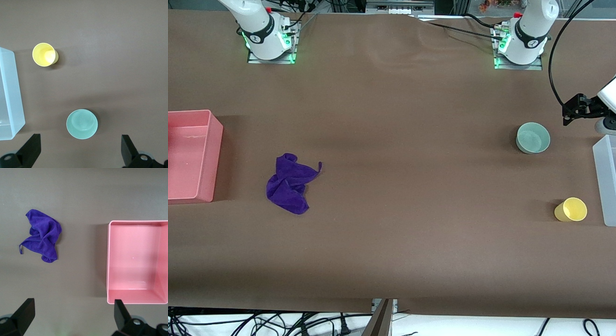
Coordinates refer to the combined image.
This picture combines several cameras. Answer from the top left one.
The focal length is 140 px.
Let me know the depth of the cup @ column 44, row 54. In cm, please. Around 52.4 cm.
Could a parallel gripper set to 7.4 cm close around the bowl @ column 81, row 124? Return a boolean. False
how far away is the bowl @ column 81, row 124 from the camera in this shot
In cm, please. Around 57.0 cm.
